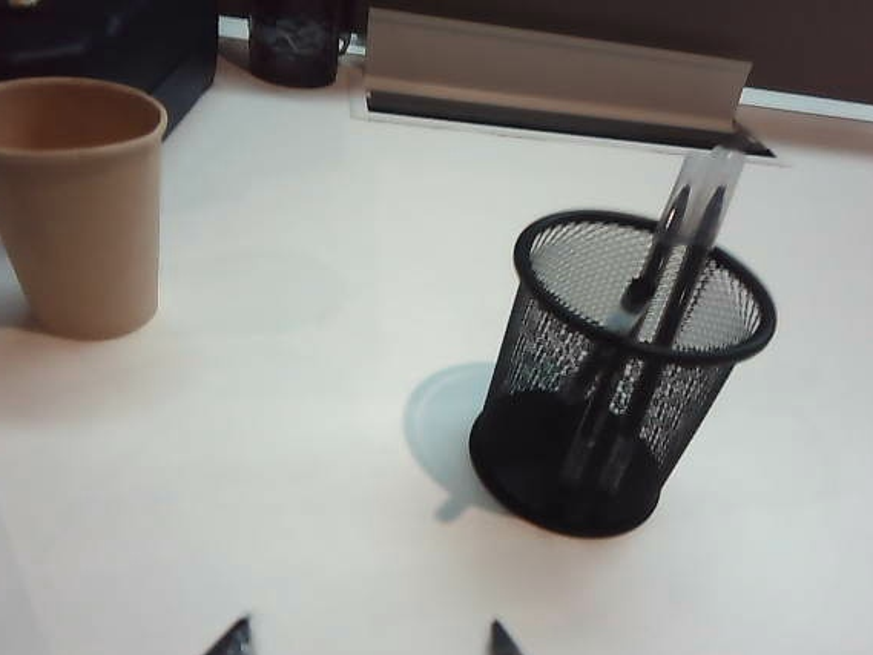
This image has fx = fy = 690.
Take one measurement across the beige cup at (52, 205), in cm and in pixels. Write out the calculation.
Real size: about 10.8 cm
Opposite edges: (46, 331), (59, 77)
Apparent size = sqrt((59 - 46)^2 + (331 - 77)^2) = 254 px
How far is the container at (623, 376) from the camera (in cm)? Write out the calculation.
Real size: about 7.5 cm
Opposite edges: (500, 350), (711, 402)
Apparent size = sqrt((711 - 500)^2 + (402 - 350)^2) = 217 px
Depth = focal length * real size / apparent size = 690 * 7.5 / 217 = 23.8 cm
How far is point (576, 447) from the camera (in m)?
0.249
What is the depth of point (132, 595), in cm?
22.4
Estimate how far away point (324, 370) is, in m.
0.322
